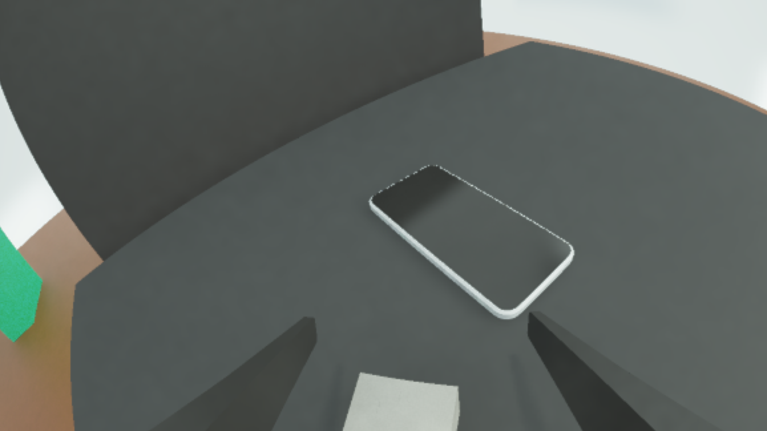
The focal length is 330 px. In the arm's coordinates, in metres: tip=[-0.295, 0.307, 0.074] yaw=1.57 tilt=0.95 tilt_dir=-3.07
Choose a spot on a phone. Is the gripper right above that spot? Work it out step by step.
Phone: pixel (473, 238)
Where the gripper would land if lowered vertically: (433, 375)
Offset right in the picture ≈ 0.034 m
Offset up in the picture ≈ 0.094 m
Picture right, in the arm's axes = (cos(yaw), sin(yaw)) = (cos(1.57), sin(1.57)) = (0.001, 1.000)
Picture up, in the arm's axes = (-sin(yaw), cos(yaw)) = (-1.000, 0.001)
Move = offset right × picture right + offset up × picture up = 0.034 × (0.001, 1.000) + 0.094 × (-1.000, 0.001) = (-0.094, 0.034) m
Target = tip + move = (-0.295, 0.307) + (-0.094, 0.034) = (-0.389, 0.341) m
Distance to move = √((-0.094)² + 0.034²) = 0.100 m
Lined up (within 0.02 m)? 0.100 ≥ 0.02, so no
